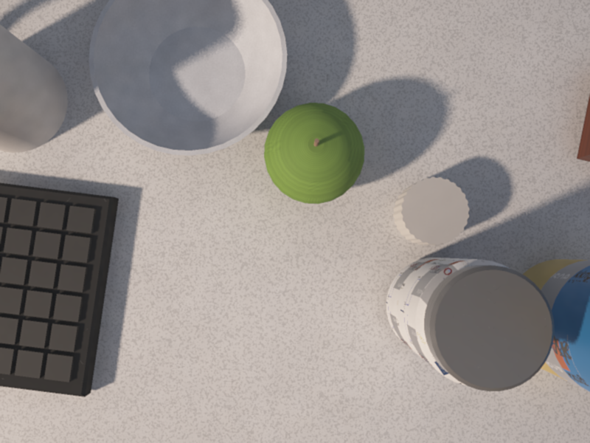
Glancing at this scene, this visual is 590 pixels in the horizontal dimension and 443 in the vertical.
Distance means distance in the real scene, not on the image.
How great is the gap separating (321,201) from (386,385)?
13.1cm

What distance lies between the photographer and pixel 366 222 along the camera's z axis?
1.175 ft

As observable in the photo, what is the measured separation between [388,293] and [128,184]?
0.189 m

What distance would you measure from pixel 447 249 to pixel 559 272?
2.77 inches

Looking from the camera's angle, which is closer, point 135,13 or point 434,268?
point 434,268

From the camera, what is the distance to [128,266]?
0.356 meters

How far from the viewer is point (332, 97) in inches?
14.29

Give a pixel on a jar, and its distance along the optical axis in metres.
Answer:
(472, 320), 0.245 metres

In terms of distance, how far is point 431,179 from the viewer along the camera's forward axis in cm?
33.2

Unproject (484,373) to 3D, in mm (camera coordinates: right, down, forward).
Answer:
(87, 70, 244)

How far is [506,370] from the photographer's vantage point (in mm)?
244

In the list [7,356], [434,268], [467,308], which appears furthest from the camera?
[7,356]

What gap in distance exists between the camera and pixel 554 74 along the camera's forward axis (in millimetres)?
364

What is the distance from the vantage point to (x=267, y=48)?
345 mm

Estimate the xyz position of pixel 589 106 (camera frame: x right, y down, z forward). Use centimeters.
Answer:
(20.0, -7.8, 35.8)

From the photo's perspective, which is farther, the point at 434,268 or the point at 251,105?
the point at 251,105

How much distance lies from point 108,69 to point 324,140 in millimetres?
150

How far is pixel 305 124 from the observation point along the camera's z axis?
0.305 m
